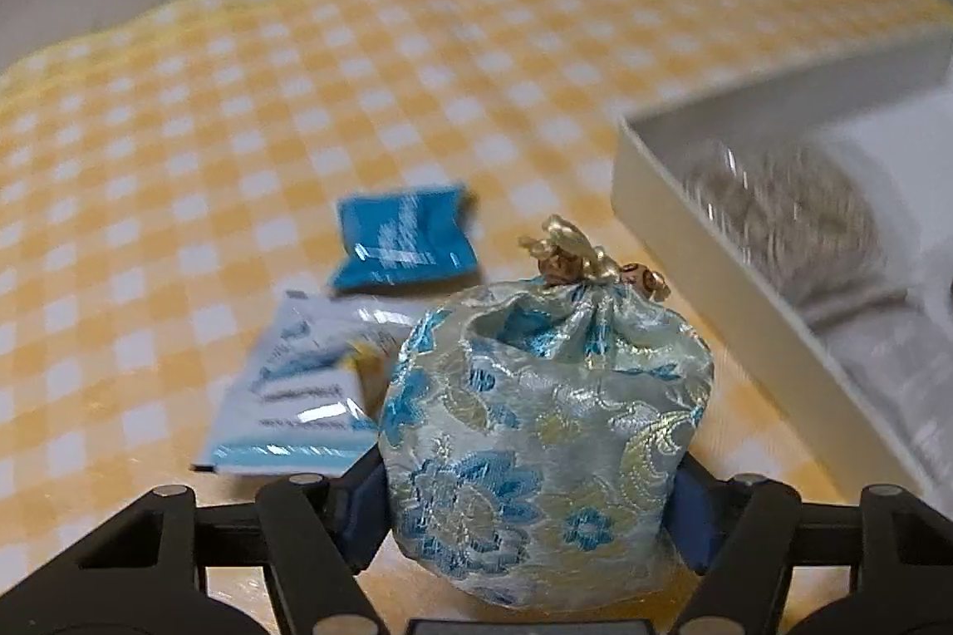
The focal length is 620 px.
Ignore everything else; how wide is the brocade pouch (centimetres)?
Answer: about 6.0 centimeters
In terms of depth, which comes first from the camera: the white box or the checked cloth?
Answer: the white box
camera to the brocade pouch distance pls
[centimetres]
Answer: about 10.7 centimeters
